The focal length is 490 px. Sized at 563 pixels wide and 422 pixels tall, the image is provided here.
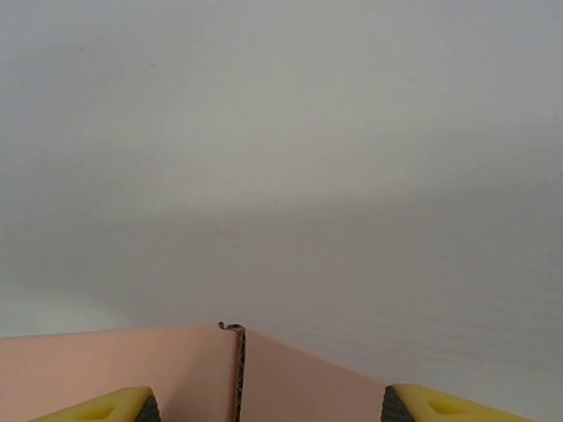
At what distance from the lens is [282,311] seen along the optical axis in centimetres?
20.5

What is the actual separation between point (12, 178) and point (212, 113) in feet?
0.60

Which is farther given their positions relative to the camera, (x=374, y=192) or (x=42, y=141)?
(x=42, y=141)

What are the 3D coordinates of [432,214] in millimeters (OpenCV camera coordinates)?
(58, 2, 187)

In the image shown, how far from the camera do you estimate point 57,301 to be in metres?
0.28

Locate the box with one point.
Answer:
(291, 415)

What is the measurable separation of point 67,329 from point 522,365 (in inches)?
9.05

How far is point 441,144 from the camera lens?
0.640 ft

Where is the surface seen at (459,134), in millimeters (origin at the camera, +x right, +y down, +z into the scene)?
(70, -30, 193)

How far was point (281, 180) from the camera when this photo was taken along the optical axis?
22.9 centimetres

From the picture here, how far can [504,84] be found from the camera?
0.19 metres

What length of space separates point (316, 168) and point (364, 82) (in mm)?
46

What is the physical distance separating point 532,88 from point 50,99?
324 mm

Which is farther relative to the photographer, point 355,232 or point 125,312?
point 125,312

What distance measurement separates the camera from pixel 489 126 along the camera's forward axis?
188 mm

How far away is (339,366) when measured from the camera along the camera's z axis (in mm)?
184

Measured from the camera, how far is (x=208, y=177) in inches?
9.94

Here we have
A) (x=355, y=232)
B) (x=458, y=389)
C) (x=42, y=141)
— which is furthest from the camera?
(x=42, y=141)
